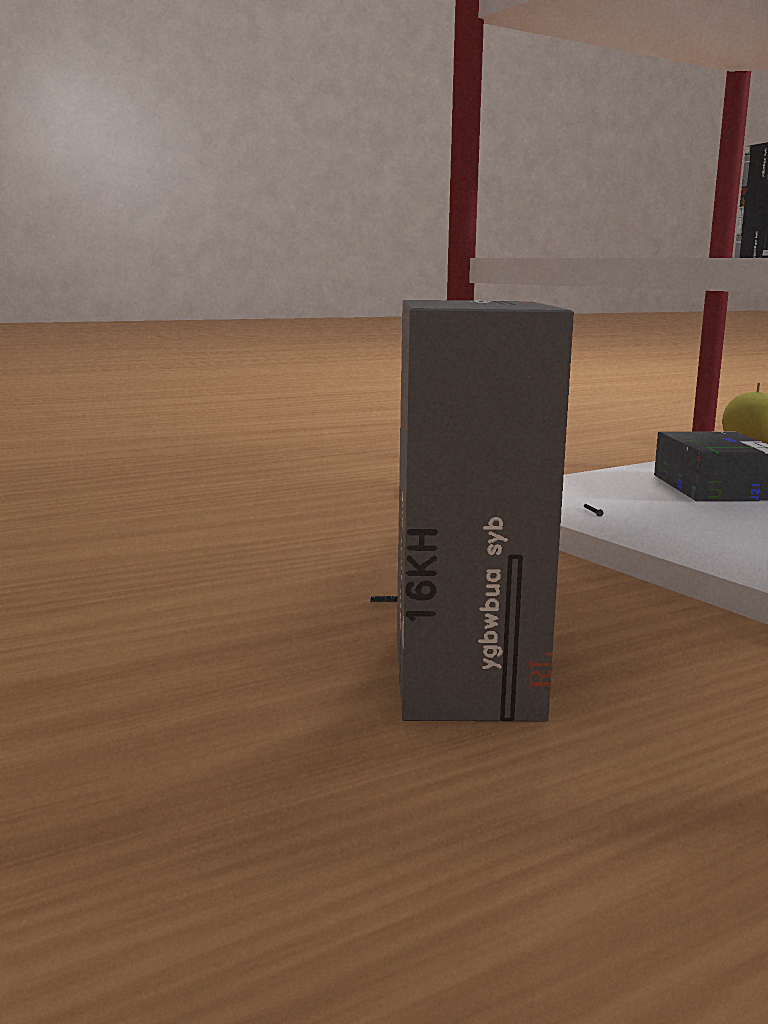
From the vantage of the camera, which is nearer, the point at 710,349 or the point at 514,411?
the point at 514,411

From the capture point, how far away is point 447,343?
0.350 meters

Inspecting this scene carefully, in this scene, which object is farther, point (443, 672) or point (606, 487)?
point (606, 487)

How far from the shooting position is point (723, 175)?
0.807 meters

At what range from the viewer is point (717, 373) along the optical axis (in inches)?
33.38

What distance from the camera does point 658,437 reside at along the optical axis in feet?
2.528

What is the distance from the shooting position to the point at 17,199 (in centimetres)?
283.7

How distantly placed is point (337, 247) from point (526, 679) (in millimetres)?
3188

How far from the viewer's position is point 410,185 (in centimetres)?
348.5

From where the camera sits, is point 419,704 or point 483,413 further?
point 419,704

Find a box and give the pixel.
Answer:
(713, 465)

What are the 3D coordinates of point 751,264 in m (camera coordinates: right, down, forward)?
(0.189, -0.127, 0.483)

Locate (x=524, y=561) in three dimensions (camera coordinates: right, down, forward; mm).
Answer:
(56, 20, 372)

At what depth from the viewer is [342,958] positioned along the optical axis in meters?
0.256

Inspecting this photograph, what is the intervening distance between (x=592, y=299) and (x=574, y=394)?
279.7 cm

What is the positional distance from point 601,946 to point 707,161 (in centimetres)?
450.0

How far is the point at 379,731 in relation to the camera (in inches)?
15.00

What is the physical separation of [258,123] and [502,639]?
312.0cm
